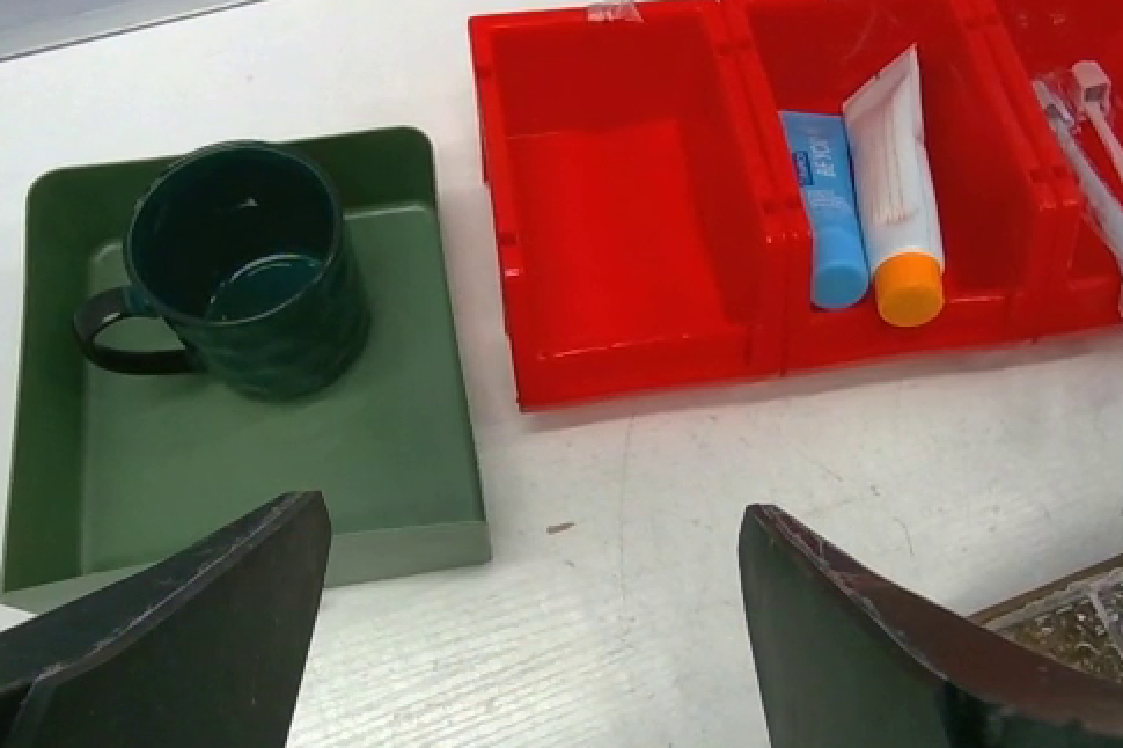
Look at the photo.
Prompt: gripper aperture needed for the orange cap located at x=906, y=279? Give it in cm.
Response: 2.6 cm.

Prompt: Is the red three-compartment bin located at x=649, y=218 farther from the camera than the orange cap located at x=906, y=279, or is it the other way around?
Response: The red three-compartment bin.

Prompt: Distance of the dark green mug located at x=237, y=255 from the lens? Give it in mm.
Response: 432 mm.

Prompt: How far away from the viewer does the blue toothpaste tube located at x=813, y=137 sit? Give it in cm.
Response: 45.9 cm.

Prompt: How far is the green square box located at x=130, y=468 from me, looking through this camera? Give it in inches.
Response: 16.3 in.

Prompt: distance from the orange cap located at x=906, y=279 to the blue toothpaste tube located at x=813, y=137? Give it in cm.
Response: 11.6 cm.

